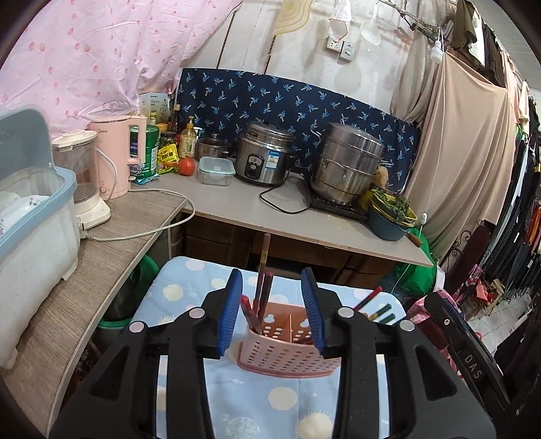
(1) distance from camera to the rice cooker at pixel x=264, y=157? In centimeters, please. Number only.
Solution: 84.2
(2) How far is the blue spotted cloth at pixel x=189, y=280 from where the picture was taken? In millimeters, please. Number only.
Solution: 442
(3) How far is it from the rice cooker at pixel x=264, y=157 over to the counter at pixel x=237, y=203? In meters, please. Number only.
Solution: 0.242
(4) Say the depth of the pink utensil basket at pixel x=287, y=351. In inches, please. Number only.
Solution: 9.5
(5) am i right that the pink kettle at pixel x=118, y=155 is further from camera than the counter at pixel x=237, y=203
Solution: no
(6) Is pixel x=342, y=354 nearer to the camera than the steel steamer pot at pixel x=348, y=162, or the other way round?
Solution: pixel x=342, y=354
